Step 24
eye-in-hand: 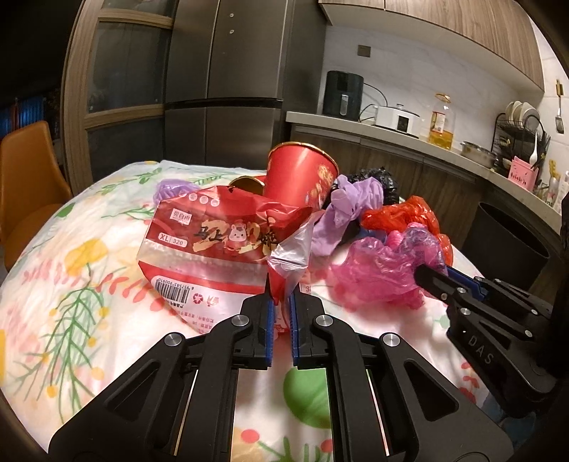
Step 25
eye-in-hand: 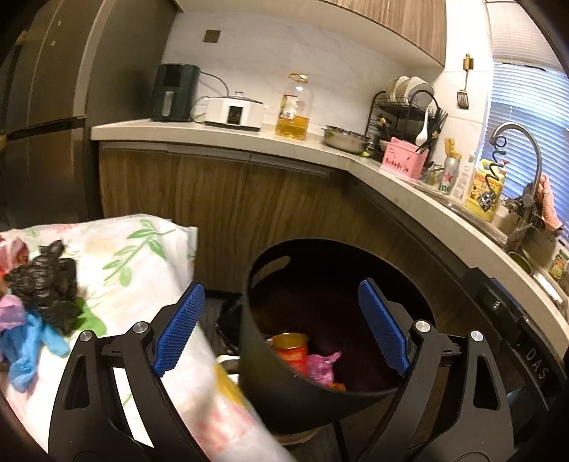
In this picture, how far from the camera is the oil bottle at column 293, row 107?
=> 90.5 centimeters.
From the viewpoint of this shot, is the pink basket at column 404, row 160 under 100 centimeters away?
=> Yes.
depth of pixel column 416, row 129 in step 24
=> 91.4 centimeters.
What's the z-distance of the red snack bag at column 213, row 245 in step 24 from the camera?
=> 15.0 centimeters.
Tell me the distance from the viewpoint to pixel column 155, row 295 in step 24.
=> 14.6 centimeters.
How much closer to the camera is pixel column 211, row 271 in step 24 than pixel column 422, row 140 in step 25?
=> 64.0 centimeters.
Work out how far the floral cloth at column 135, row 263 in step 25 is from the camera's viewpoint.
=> 27.2 centimeters.
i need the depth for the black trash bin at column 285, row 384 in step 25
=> 13.3 centimeters.
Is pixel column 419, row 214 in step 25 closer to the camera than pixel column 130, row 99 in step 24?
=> Yes.
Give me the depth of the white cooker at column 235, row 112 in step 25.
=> 79.8 centimeters.
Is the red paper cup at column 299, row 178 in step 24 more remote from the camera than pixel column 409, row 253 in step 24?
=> Yes.
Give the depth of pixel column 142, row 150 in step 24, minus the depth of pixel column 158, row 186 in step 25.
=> 33.3 centimeters.
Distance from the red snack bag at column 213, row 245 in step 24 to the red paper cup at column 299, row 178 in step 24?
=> 10.0 centimeters.
